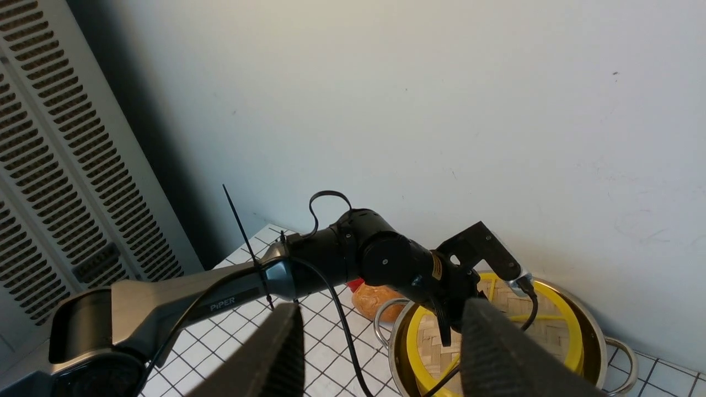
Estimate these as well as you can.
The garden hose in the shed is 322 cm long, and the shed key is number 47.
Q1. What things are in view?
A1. In view are a robot arm with black cables, a metal pan with two handles, a woven yellow-rimmed basket, a brownish-orange rounded object, a slotted panel, a tiled surface, a plain wall and two dark gripper fingers.

Q2. between the pot seen at (598, 342) and the point at (125, 226) which is further from camera
A2. point at (125, 226)

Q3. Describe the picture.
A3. A black and grey robot arm reaches over a woven yellow-rimmed basket in a metal pan on a white tiled surface, with a plain pale wall behind and dark gripper fingers in the foreground.

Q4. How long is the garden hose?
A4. The garden hose is 322 cm long.

Q5. What distance separates the point at (614, 194) from the camera (meters)? Number only.
A5. 0.519

Q6. Report the depth value at the point at (138, 48). (Unit: meters) Number only.
A6. 0.978

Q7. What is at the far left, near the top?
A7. It is a pale panel with rows of dark slots.

